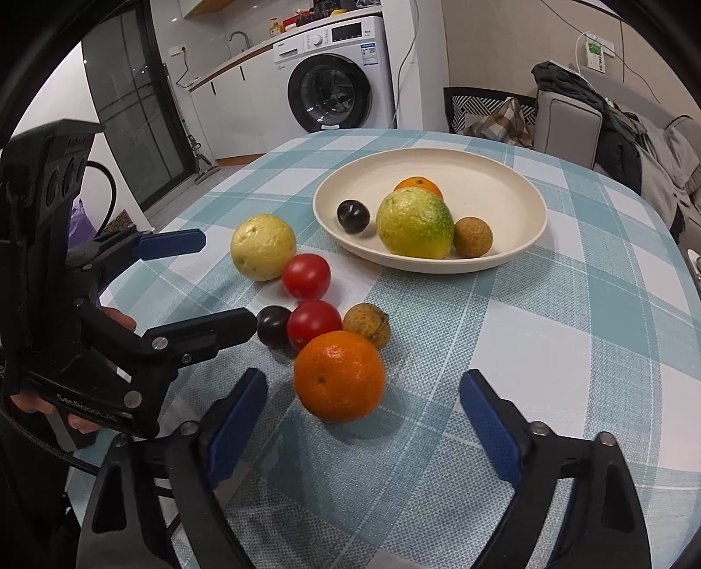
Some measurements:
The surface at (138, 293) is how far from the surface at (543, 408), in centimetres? 36.7 cm
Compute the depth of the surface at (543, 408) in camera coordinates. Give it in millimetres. 108 mm
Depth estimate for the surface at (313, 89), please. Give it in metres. 1.063 m
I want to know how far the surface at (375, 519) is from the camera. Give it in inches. 3.6 in
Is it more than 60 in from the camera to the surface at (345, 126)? no
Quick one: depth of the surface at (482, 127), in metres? 1.088 m
